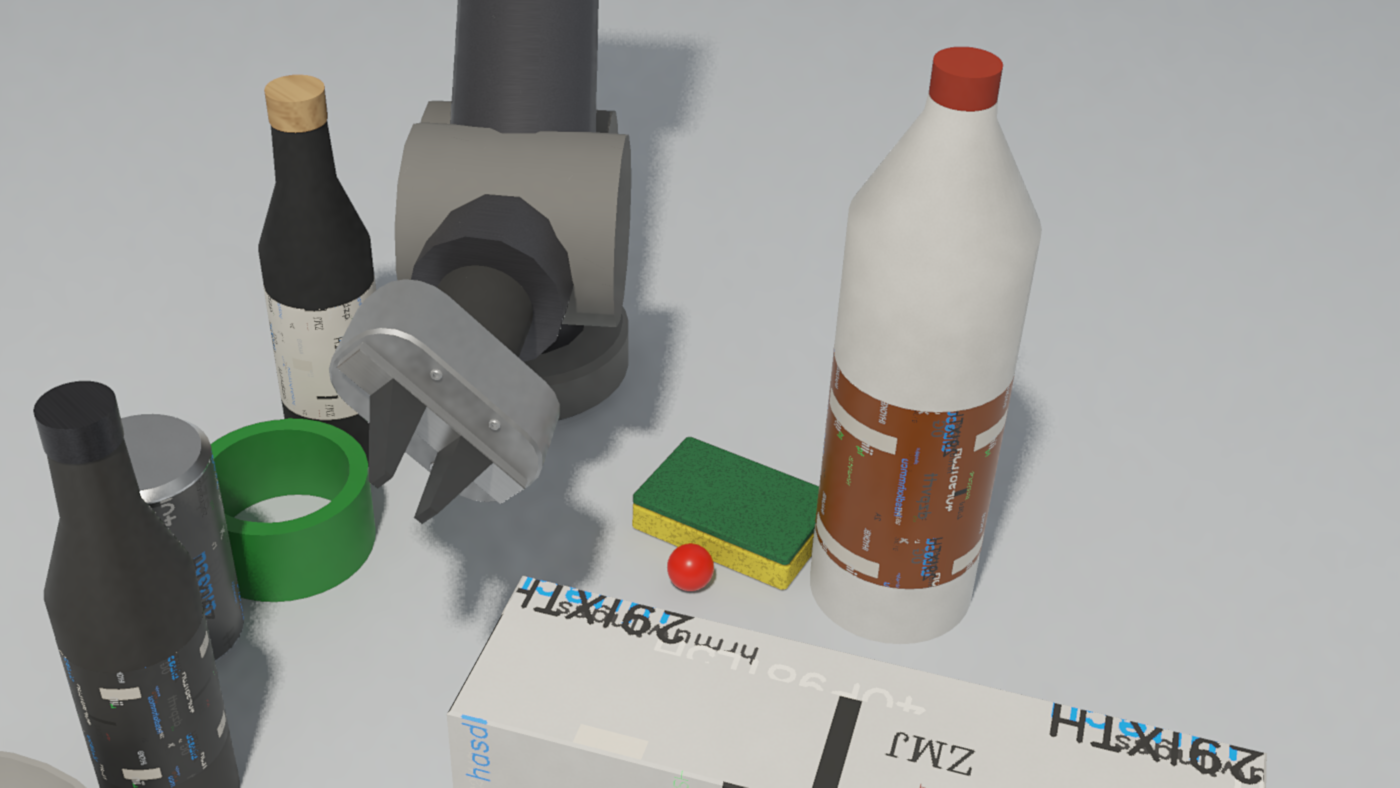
Question: As seen in the photo, which lies farther from the camera: the ball seen at (690, 567) or the bottle seen at (923, 363)?
Answer: ball

Question: Relative to the camera, is the spot at pixel (1200, 747) nearer than the spot at pixel (764, 622)? (yes/no)
Answer: yes

Question: What depth does the camera see the spot at pixel (297, 287) at, in cm? Round it.
Answer: 86

Question: Tell me the distance from the viewpoint to the sponge seen at (730, 511). In cm, please. Round it.
Answer: 89

Question: Estimate the true distance between the bottle seen at (923, 363) and the spot at pixel (1344, 733). In cm, please. Round it.
Answer: 30

